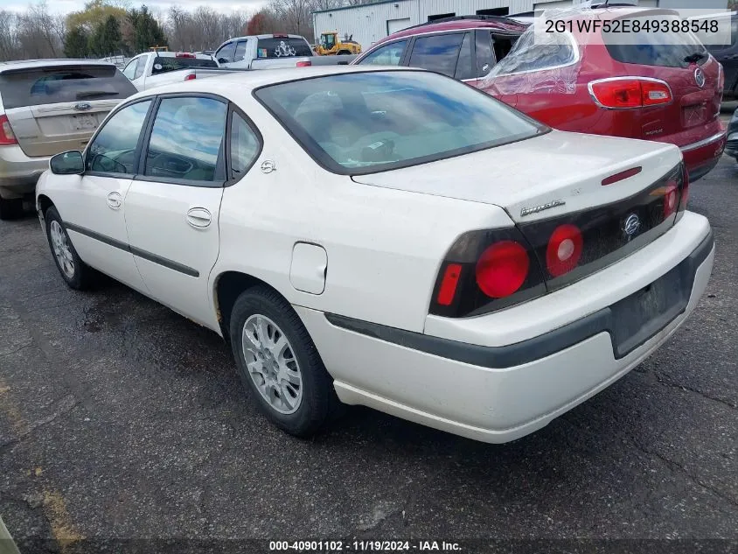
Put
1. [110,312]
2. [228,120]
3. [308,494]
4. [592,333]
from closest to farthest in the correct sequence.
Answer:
[592,333]
[308,494]
[228,120]
[110,312]

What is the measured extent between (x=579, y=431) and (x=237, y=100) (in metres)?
2.06

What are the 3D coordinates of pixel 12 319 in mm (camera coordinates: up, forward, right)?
(-291, 4408, -2474)

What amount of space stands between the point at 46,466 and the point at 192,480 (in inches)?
26.8

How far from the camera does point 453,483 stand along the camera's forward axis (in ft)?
7.88

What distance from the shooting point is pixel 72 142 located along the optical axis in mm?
6826

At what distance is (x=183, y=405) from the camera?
3.11 meters

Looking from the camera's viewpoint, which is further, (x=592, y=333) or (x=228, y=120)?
(x=228, y=120)

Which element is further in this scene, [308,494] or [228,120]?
[228,120]

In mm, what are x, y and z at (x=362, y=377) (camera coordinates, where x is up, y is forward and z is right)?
(-353, 2229, -23)

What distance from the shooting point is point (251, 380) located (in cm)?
288

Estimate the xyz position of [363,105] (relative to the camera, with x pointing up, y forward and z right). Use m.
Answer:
(0.78, 2.89, -0.03)

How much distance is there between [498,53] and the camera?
6448 millimetres

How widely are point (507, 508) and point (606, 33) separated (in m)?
4.13

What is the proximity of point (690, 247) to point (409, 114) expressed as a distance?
1312mm

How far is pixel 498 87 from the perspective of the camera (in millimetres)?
5671

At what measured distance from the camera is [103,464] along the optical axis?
8.79ft

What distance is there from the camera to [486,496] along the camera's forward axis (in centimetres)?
232

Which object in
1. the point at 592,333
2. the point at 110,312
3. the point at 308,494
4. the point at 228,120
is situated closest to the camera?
the point at 592,333

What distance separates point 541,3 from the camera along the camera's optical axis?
101 feet

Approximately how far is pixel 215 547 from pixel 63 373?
6.01ft

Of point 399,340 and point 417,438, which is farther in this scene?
point 417,438

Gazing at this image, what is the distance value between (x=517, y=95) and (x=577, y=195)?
3.61 metres
